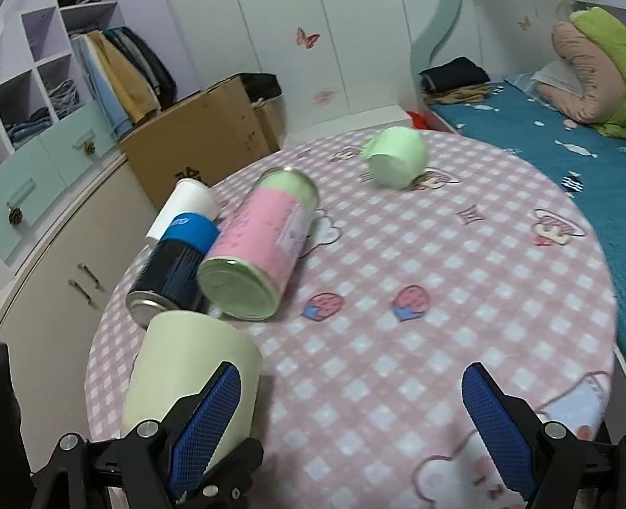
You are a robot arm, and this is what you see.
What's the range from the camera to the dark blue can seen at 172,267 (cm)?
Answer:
About 24.9 centimetres.
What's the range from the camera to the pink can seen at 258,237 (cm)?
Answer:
About 22.6 centimetres.
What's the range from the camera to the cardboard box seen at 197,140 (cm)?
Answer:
About 98.7 centimetres.
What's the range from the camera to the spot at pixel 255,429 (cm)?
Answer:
About 17.7 centimetres.
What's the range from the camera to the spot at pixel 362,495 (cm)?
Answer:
About 12.7 centimetres.
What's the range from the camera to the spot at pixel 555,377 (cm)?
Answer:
About 13.1 centimetres.
